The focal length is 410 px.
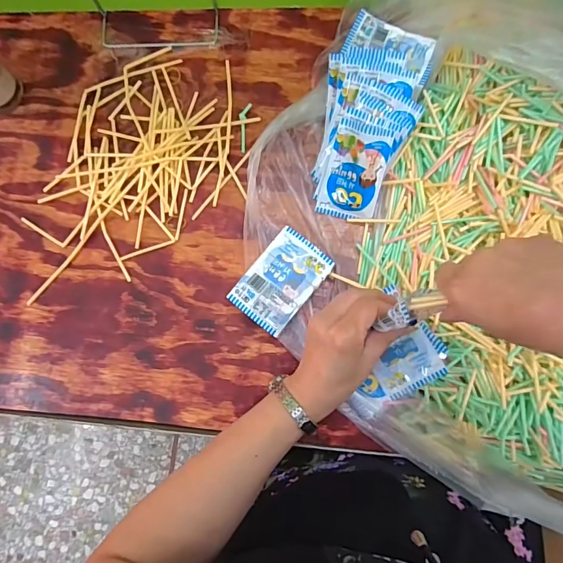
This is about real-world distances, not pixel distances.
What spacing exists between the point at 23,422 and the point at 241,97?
101.4cm

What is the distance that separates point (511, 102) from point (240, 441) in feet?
1.441

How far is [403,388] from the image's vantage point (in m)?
0.425

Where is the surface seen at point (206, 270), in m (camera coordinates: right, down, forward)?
(-0.087, -0.013, 0.475)

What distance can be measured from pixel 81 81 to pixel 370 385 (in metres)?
0.504

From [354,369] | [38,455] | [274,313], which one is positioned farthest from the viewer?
[38,455]

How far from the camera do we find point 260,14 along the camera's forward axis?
1.734 ft

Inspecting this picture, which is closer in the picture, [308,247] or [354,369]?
[354,369]

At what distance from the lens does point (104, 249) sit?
18.88 inches

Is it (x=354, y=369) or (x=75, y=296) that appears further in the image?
(x=75, y=296)

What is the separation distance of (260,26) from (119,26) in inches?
7.14

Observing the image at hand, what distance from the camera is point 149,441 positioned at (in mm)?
1037

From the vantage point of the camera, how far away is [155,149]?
0.482m

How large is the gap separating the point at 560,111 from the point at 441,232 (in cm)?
16.6

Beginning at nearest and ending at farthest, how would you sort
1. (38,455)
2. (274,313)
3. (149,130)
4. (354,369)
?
(354,369), (274,313), (149,130), (38,455)

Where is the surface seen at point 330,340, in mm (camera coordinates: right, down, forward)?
(40, 49, 341)

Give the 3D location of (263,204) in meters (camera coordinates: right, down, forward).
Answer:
(-0.021, -0.089, 0.478)

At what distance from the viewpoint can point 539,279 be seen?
0.775 ft

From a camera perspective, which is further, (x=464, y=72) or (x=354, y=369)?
(x=464, y=72)

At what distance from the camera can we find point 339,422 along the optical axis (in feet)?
1.449

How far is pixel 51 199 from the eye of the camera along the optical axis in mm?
487

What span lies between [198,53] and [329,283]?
33.5 centimetres

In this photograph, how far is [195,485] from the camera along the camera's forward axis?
0.333 metres
